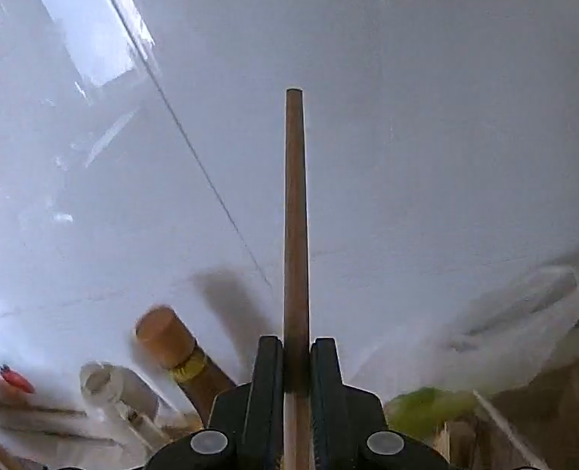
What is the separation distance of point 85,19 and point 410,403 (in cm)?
32.0

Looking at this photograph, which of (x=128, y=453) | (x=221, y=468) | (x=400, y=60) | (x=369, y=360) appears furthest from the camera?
(x=128, y=453)

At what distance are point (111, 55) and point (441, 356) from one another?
293 mm

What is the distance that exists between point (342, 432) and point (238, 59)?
20.1 cm

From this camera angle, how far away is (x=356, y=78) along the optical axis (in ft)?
0.750

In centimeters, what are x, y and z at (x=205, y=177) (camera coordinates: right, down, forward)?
(-5.2, -3.5, 28.5)

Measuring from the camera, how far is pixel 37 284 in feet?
1.279

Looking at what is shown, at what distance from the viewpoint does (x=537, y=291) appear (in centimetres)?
28.1

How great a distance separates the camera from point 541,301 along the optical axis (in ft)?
0.895

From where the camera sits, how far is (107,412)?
1.188 feet

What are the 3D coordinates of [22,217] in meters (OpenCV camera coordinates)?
(-0.219, -0.014, 0.338)

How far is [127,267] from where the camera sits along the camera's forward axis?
349 millimetres

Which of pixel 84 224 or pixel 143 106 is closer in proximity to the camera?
pixel 143 106

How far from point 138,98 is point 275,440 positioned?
0.226m

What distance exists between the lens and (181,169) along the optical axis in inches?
11.16

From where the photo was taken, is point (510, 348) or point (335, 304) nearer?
point (510, 348)

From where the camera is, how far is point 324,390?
0.098 meters

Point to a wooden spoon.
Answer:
[295,210]
